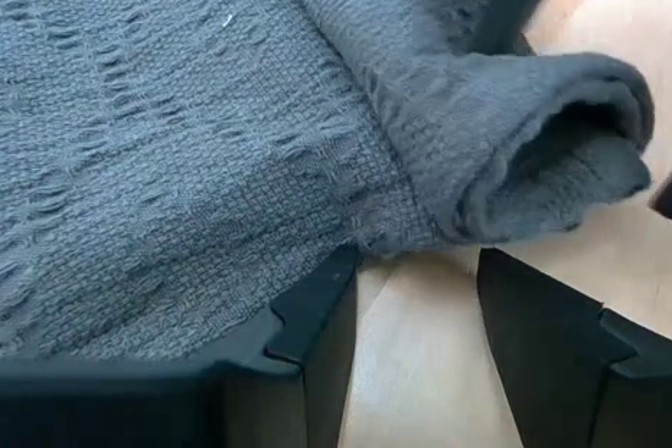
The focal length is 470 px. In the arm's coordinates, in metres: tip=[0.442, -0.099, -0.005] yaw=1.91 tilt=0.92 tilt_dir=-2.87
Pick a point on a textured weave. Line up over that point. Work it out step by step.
Textured weave: pixel (212, 108)
Going straight down, the gripper lands at: (419, 286)
Gap right in the picture ≈ -0.056 m
Gap up in the picture ≈ 0.043 m
Picture right, in the arm's axes = (cos(yaw), sin(yaw)) = (cos(1.91), sin(1.91)) = (-0.333, 0.943)
Picture up, in the arm's axes = (-sin(yaw), cos(yaw)) = (-0.943, -0.333)
Move = gap right × picture right + gap up × picture up = -0.056 × (-0.333, 0.943) + 0.043 × (-0.943, -0.333) = (-0.022, -0.067) m
New position = tip + move = (0.442, -0.099) + (-0.022, -0.067) = (0.420, -0.166) m
Length of the move = √((-0.022)² + (-0.067)²) = 0.071 m
Lined up already (within 0.02 m)? 0.071 ≥ 0.02, so no
